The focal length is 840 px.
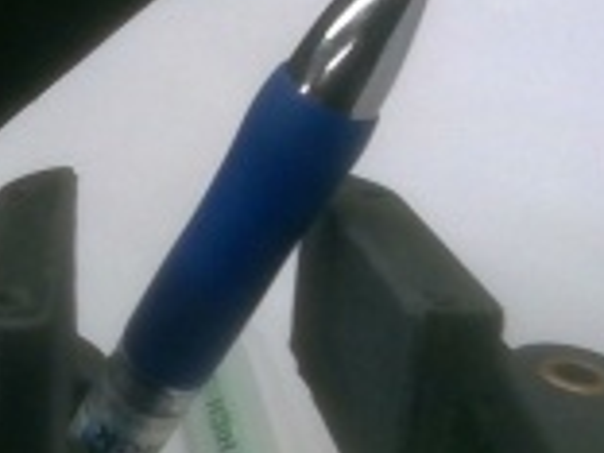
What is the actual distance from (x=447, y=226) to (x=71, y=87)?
263mm

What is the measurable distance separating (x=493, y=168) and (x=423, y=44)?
0.298 feet

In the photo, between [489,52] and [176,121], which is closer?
[489,52]

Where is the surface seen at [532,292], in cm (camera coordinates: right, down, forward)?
(6.5, 1.9, 27.0)

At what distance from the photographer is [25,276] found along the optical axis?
72 mm

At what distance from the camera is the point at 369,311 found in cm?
7.8

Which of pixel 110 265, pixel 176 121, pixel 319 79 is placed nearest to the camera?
pixel 319 79

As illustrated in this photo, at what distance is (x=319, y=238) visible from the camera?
0.287 feet

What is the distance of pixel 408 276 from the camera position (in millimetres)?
75

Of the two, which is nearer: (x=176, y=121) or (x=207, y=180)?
(x=207, y=180)

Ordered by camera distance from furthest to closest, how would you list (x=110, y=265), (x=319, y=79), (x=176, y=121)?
(x=176, y=121), (x=110, y=265), (x=319, y=79)

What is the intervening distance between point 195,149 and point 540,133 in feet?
0.48

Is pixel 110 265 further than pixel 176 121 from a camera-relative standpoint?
No

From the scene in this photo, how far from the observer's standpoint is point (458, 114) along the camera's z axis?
0.34m

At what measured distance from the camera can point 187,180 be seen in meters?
0.37

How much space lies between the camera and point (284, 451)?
0.26m

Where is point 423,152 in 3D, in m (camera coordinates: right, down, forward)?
(0.043, -0.028, 0.330)

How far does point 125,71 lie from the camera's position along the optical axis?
0.47m

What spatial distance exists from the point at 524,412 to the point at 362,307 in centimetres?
1.6

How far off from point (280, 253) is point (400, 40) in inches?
0.93

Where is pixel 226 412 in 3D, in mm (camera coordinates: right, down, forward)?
(-23, 55, 255)

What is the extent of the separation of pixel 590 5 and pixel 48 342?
1.096 ft

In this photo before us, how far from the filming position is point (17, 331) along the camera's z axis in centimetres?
6.6
